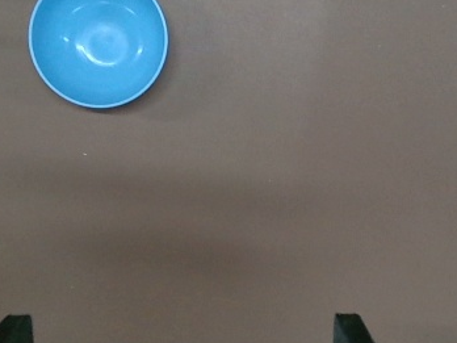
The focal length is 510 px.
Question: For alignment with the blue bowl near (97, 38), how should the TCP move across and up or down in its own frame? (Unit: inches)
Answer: Go 4.5 inches left and 5.0 inches up.

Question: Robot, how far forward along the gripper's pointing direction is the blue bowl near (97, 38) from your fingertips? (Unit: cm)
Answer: It's 38.0 centimetres.

